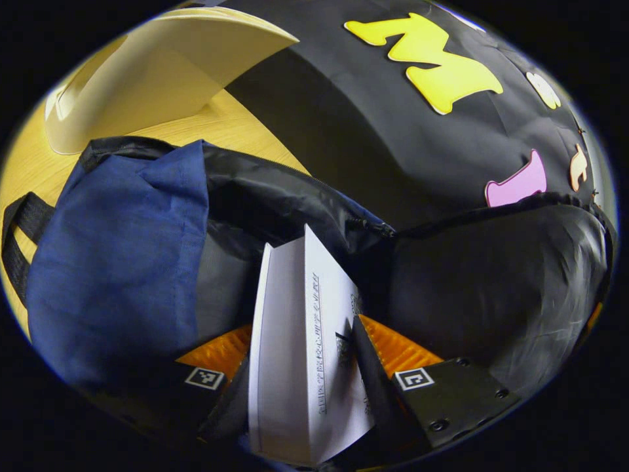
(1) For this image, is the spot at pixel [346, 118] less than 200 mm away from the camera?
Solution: no
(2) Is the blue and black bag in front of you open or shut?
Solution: The bag is open.
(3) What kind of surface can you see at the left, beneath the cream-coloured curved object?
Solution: It is a light, yellowish wood-look surface.
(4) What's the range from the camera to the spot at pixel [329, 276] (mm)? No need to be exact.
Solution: 138
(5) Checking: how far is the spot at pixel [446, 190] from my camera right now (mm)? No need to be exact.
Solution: 384
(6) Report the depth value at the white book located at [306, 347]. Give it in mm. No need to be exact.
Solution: 83
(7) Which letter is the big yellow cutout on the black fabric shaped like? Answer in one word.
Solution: M
